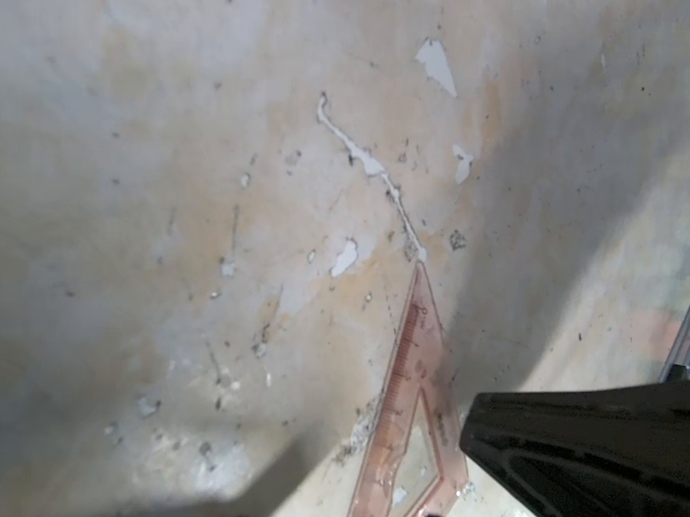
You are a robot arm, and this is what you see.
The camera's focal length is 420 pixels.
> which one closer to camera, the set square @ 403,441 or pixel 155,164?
Pixel 155,164.
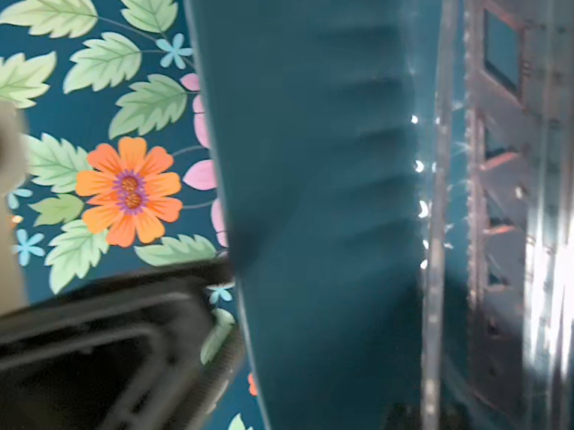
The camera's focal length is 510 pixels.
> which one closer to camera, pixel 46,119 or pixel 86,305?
Pixel 86,305.
